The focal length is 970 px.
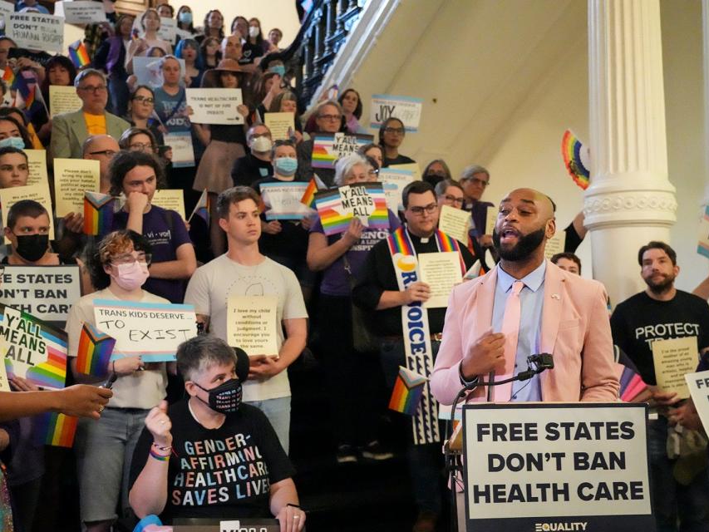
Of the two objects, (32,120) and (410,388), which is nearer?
(410,388)

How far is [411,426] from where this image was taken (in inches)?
216

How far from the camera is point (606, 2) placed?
21.4ft

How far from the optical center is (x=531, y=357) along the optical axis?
298 cm

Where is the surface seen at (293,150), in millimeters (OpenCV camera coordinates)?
(-437, -835, 7017)

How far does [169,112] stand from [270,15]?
7.78 meters

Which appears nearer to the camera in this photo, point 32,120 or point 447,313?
point 447,313

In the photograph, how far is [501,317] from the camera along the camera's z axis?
336cm

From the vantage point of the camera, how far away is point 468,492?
2792 millimetres

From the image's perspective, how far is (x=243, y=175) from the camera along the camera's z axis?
24.5 feet

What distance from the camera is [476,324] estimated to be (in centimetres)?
337

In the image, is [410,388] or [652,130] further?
[652,130]

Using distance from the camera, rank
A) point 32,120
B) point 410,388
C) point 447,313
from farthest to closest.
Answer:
point 32,120 > point 410,388 > point 447,313

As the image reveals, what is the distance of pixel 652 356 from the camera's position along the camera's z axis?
5599 millimetres

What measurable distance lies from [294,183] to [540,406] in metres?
4.28

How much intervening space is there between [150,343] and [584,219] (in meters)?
3.19

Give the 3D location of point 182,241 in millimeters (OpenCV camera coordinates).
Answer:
(-986, -141, 5590)

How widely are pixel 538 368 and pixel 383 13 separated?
7640mm

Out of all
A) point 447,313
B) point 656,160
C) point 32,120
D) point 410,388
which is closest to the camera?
point 447,313

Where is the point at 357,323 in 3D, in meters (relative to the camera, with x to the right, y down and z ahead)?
(0.02, 0.35, 5.83)

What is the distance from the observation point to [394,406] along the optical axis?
5.43 m

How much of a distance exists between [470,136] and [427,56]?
136 cm

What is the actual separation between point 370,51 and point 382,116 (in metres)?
1.82
